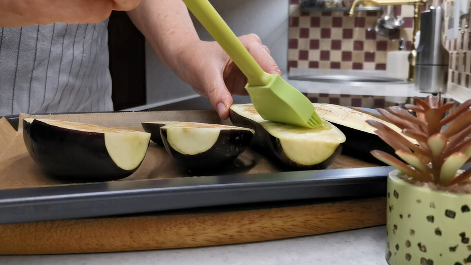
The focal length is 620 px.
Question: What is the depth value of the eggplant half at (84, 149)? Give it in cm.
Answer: 51.4 centimetres, roughly.

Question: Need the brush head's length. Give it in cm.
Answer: Maybe 8.1 centimetres.

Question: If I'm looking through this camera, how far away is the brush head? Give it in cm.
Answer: Maybe 57.4 centimetres.

